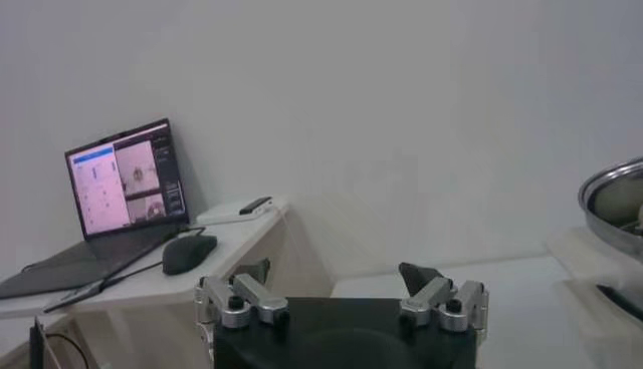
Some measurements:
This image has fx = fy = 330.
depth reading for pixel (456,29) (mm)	565
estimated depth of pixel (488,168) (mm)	608
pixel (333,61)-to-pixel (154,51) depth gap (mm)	98
